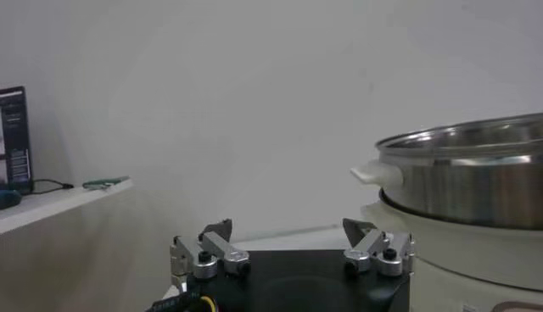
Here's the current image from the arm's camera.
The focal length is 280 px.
**Please give distance of point [159, 236] from the steel steamer @ [475, 169]. Report lengths in meters. Digits only.**
0.722

**Are the camera and the steel steamer @ [475, 169] separated by more than 0.4 metres? Yes or no?**
no

**For this image, determine the depth of point [408, 52]. Report lengths in meters. Digits only.**
0.637

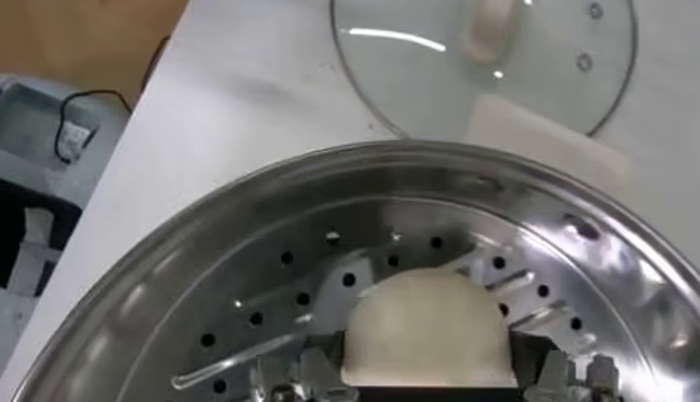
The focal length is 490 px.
**Please give distance of the perforated floor @ [222, 353] from point [364, 223]. Report lengths in meters. Digits only.**
0.094

**Are the camera and the perforated floor @ [222, 353] separated by more than 0.42 metres? Yes or no?**
no

**For this image, determine the depth of point [135, 362]. Report lengths in meters. Digits only.**
0.222

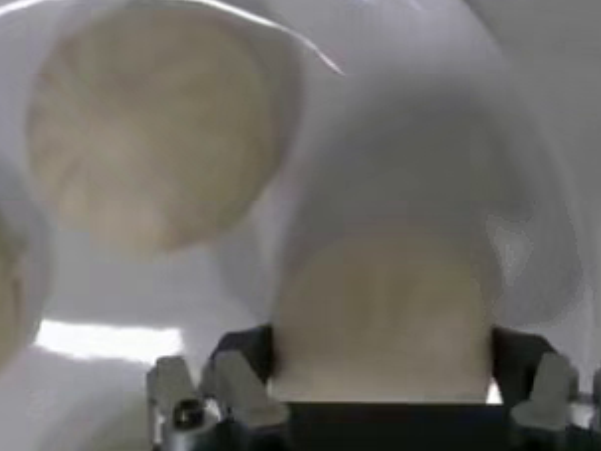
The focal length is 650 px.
**Please give distance of the plate @ [363, 18] from point [165, 213]. Report lengths in meters. Digits only.**
0.092

**Are the camera and point [522, 10] separated by more than 0.1 metres? Yes or no?**
yes

**For this image, determine the depth of the plate @ [363, 18]. Report lengths in meters. Digits only.**
0.216

